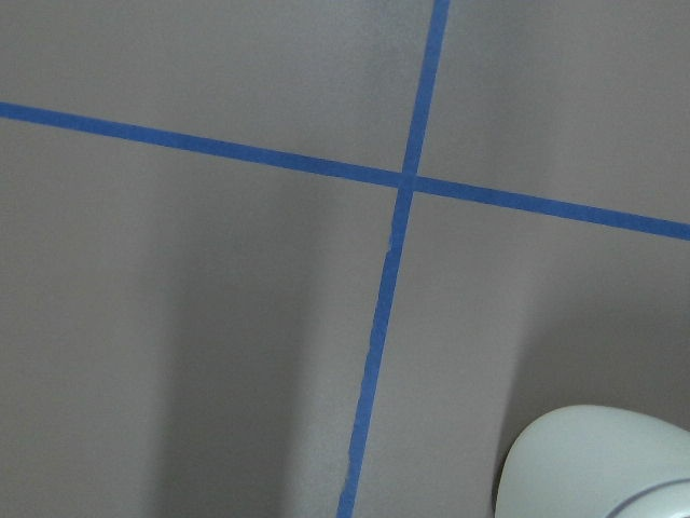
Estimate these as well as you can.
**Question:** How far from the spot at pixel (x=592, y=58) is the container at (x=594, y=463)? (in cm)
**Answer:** 24.3 cm.

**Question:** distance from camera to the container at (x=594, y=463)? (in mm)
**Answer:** 251 mm.

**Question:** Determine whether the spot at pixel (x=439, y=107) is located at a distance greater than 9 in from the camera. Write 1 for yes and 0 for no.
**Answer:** 1

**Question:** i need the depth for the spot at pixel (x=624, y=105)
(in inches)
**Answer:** 12.6 in.

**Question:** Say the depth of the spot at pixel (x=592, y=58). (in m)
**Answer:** 0.319 m.

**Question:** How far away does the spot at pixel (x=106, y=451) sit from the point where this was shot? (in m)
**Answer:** 0.331 m.

